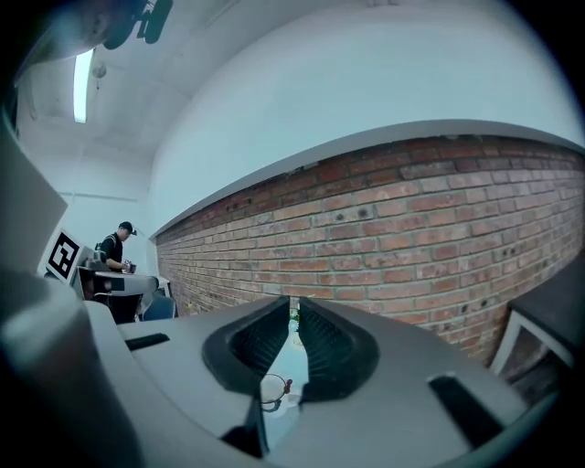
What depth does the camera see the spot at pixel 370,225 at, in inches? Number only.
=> 17.5
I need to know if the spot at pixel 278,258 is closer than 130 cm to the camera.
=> Yes
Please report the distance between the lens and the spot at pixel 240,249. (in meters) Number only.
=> 0.738
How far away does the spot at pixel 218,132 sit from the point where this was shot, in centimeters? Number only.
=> 66.4
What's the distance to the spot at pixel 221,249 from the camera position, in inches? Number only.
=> 32.5
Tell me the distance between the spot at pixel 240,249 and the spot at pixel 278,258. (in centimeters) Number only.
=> 25.5
